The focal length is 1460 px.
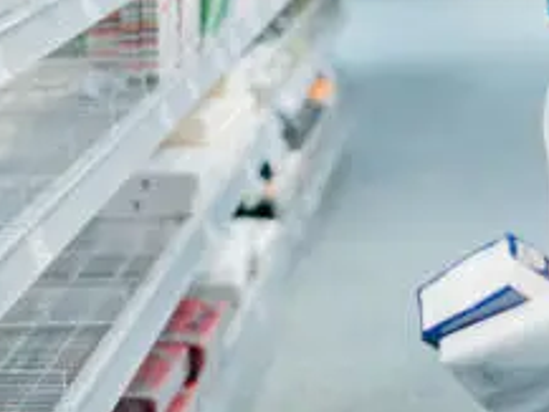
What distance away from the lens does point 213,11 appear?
3.64 meters

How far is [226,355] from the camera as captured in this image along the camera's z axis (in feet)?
11.8

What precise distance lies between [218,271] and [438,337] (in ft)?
6.73

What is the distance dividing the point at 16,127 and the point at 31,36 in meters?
0.89

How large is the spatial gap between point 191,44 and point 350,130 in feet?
9.88

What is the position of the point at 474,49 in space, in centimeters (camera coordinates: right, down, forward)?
(114, -89, 824)

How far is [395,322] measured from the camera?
166 inches

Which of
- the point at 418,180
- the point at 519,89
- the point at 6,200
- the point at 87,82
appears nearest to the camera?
the point at 6,200

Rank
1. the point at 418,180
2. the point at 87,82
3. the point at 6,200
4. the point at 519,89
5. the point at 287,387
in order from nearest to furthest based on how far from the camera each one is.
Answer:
the point at 6,200 < the point at 87,82 < the point at 287,387 < the point at 418,180 < the point at 519,89

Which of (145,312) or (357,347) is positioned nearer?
(145,312)

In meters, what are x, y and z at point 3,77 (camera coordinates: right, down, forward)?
(-0.36, -0.17, 1.96)

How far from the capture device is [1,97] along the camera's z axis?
3185 mm

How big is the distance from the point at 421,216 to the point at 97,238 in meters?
2.17

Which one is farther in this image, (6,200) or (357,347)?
(357,347)

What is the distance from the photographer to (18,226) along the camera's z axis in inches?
83.7

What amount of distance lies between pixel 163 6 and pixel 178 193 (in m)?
0.44

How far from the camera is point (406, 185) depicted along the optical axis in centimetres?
563

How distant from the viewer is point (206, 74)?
134 inches

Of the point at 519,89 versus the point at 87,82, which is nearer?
the point at 87,82

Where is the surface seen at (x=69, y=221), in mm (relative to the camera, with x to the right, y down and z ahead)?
(-320, 23, 2288)

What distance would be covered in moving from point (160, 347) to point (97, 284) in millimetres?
280

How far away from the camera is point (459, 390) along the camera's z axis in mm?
3713

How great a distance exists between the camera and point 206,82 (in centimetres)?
341
